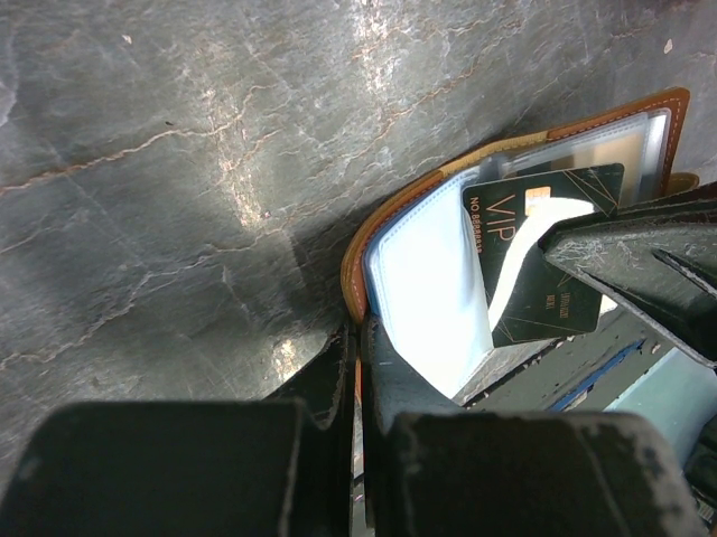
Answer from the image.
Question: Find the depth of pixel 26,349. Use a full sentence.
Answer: Looking through the camera, pixel 26,349 is about 99mm away.

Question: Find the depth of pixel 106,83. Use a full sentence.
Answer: Looking through the camera, pixel 106,83 is about 89mm away.

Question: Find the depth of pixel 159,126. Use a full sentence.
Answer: Looking through the camera, pixel 159,126 is about 97mm away.

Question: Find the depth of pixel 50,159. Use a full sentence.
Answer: Looking through the camera, pixel 50,159 is about 88mm away.

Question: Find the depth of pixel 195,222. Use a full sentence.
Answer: Looking through the camera, pixel 195,222 is about 110mm away.

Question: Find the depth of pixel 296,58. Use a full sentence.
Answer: Looking through the camera, pixel 296,58 is about 109mm away.

